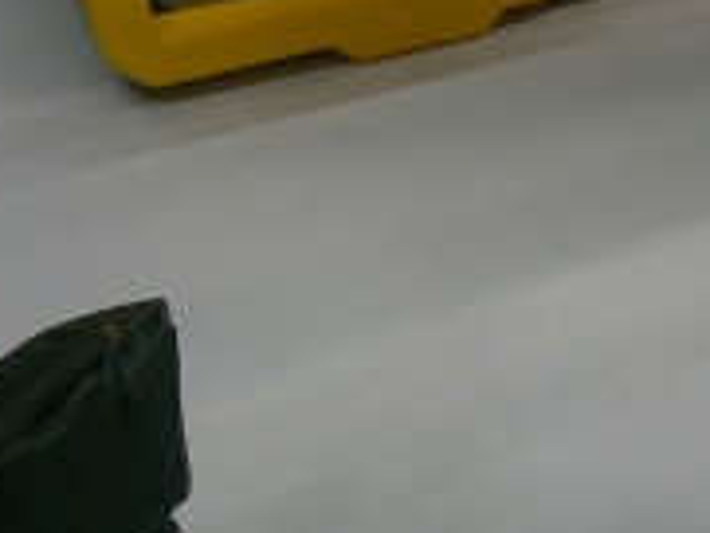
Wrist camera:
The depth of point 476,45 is three hundred seven millimetres.
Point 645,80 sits two hundred eighty-five millimetres from the camera.
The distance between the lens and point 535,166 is two hundred fifty-three millimetres.
